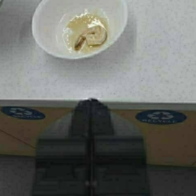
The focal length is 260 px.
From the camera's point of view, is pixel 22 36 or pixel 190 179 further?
pixel 190 179

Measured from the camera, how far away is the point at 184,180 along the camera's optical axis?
112.1cm

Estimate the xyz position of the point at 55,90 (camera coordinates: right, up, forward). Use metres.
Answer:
(-0.068, 0.011, 0.412)

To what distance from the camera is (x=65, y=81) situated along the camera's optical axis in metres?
0.41

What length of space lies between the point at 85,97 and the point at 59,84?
1.89 inches

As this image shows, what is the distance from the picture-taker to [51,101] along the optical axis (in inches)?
16.28

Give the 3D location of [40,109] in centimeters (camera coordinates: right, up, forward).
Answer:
(-11.1, -2.2, 50.8)

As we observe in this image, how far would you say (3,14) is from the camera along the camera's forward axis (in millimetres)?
477

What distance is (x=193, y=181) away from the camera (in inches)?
43.80

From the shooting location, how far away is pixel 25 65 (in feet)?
1.43

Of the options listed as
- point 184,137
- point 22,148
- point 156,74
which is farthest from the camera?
point 22,148

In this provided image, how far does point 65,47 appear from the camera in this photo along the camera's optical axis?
1.404ft

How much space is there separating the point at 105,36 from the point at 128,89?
0.316 feet

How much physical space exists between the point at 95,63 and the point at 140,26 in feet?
0.31

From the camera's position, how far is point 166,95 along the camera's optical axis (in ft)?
1.25

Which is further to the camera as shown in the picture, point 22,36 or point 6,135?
point 6,135

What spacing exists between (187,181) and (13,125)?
79.7 cm

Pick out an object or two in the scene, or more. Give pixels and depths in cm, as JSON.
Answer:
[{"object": "shrimp", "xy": [90, 35], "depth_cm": 42.3}]
